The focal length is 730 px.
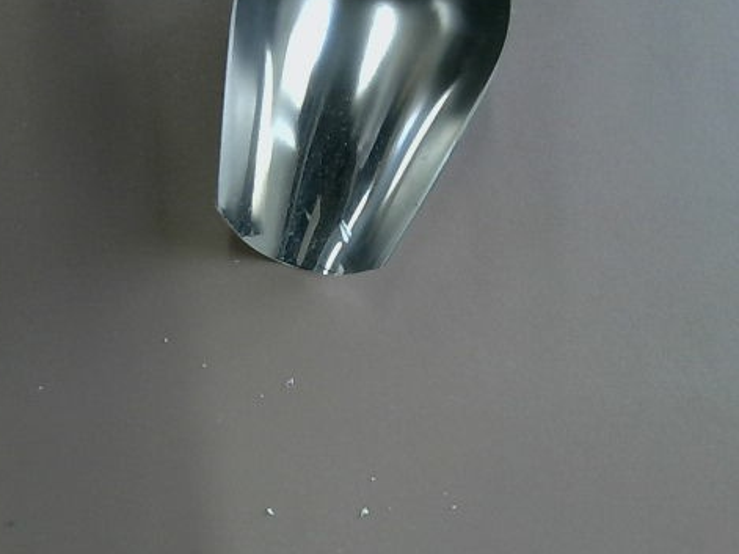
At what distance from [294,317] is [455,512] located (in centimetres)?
10.8

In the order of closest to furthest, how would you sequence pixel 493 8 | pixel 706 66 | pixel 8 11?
pixel 493 8 → pixel 8 11 → pixel 706 66

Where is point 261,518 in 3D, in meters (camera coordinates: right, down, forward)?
(-0.045, 0.101, 0.300)

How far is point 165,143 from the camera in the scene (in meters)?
0.292

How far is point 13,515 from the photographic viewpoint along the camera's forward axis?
0.958 ft

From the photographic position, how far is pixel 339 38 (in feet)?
0.907

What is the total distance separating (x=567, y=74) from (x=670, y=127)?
0.049 metres

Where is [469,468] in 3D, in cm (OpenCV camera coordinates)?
(4.3, 8.1, 30.6)

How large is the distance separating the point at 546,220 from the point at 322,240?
95mm

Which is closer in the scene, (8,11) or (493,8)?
(493,8)

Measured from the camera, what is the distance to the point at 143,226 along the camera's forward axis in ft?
0.960

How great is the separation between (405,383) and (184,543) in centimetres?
11.4

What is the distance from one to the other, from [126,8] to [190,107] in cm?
4.6

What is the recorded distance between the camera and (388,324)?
0.988 ft

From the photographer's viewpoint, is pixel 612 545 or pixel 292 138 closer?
pixel 292 138

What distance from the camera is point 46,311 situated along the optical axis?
11.44 inches

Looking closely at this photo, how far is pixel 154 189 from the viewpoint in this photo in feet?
0.959

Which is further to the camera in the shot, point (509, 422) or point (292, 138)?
point (509, 422)

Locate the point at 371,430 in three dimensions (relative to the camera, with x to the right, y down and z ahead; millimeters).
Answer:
(1, 65, 302)

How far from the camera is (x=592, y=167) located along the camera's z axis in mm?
305

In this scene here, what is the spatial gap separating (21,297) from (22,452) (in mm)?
64

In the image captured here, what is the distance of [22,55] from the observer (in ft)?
0.942

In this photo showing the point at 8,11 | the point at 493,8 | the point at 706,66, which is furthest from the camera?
the point at 706,66
